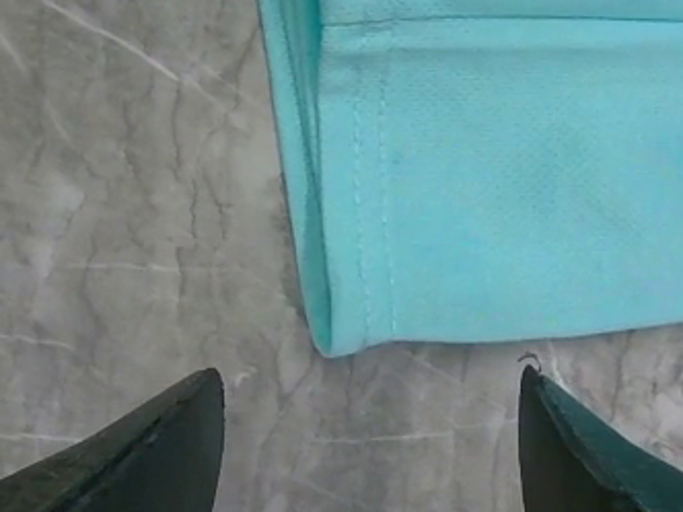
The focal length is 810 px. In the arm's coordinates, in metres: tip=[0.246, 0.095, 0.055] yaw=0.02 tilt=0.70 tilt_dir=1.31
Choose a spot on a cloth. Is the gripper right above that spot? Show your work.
Cloth: at (622, 64)
Spot straight below the gripper: (334, 339)
Offset right in the image ≈ 0.073 m
Offset up in the image ≈ 0.063 m
Image right, in the arm's axes = (cos(yaw), sin(yaw)) = (cos(0.02), sin(0.02)) = (1.000, 0.020)
Image up, in the arm's axes = (-sin(yaw), cos(yaw)) = (-0.020, 1.000)
Move = offset right × image right + offset up × image up = 0.073 × (1.000, 0.020) + 0.063 × (-0.020, 1.000) = (0.072, 0.064) m
New position = tip + move = (0.246, 0.095) + (0.072, 0.064) = (0.318, 0.159) m
Length of the move = √(0.072² + 0.064²) = 0.096 m
Lined up (within 0.02 m)? 0.096 ≥ 0.02, so no
